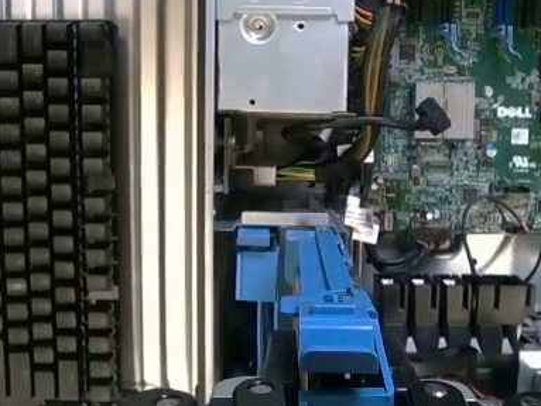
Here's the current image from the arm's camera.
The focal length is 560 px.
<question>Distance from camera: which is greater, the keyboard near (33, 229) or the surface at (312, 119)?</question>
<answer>The keyboard near (33, 229)</answer>
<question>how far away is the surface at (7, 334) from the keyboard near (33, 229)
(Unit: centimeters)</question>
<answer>8.8 cm</answer>
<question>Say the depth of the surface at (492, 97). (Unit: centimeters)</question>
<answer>41.0 cm</answer>
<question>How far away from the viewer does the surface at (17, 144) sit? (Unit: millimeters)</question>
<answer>414 mm</answer>
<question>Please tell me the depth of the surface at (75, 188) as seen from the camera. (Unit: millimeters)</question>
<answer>416 mm</answer>
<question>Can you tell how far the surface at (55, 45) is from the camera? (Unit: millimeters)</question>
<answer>404 mm</answer>
